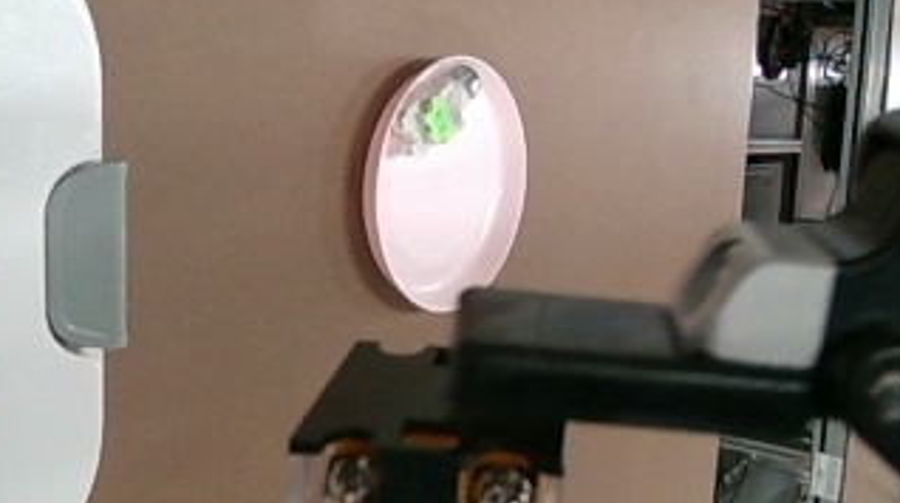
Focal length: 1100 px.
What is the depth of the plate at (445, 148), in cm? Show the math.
Physical size: about 18.1 cm
Opposite edges: (444, 60), (444, 309)
Size in the image = 309 - 60 = 249 px
Depth = focal length * physical size / size in the image = 1100 * 18.1 / 249 = 80.0 cm
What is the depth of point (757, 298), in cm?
12.9
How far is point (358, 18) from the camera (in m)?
0.703
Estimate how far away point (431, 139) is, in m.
0.765
